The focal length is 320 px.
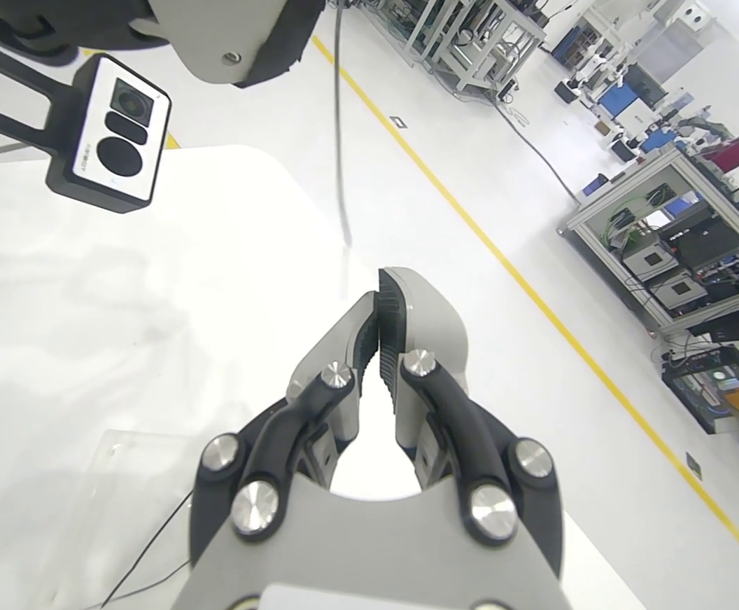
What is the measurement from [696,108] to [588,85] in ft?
5.22

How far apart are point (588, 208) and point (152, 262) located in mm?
3179

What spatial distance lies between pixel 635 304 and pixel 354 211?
275.6cm

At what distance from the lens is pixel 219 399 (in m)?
0.28

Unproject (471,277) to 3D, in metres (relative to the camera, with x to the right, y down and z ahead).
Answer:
(0.594, -0.163, 1.789)

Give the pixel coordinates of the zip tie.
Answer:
(337, 118)

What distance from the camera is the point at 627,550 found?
1.38 m

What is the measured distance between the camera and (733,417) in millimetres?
2355

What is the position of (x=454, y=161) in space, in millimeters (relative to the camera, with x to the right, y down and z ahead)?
(690, -1162, 2426)

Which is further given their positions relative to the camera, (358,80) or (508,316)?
(358,80)

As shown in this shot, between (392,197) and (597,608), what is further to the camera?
(392,197)

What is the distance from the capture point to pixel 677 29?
4.13 metres

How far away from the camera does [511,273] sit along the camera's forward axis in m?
2.02

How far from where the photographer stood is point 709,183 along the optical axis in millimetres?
2084

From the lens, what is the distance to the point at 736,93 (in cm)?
387.0

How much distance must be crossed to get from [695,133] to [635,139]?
1.65m

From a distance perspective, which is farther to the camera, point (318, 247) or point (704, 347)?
point (704, 347)

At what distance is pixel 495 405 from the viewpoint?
141.4 centimetres
